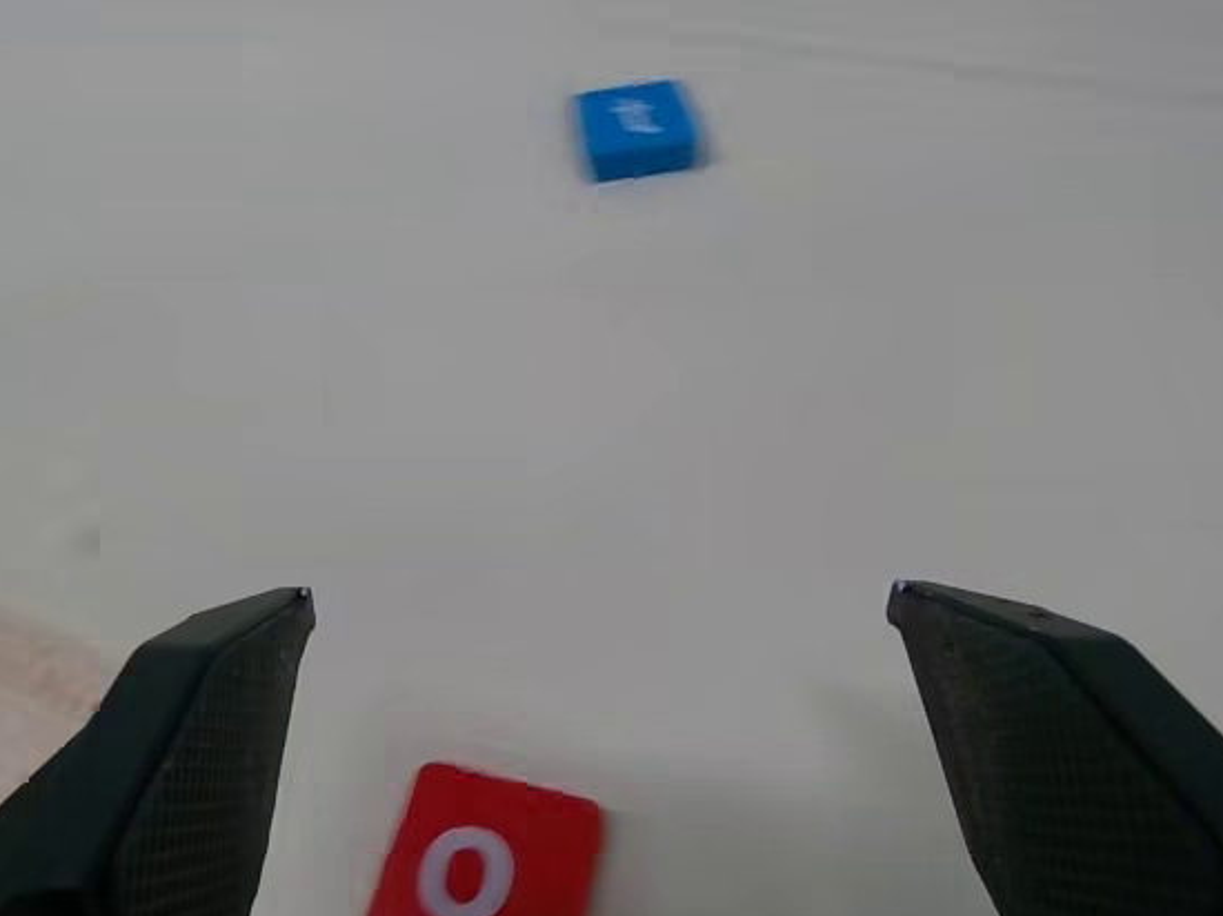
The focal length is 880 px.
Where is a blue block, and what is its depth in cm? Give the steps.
Location: (634, 132)
Edges: (578, 139), (697, 122)
Size in the image = √((697 − 578)² + (139 − 122)²) = 120 px
Actual size ≈ 3.2 cm
Depth = focal length × actual size / size in the image = 880 × 3.2 / 120 = 23.5 cm
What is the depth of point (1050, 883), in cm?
7.4
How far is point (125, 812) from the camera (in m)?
0.061
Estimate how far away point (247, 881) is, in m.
0.080
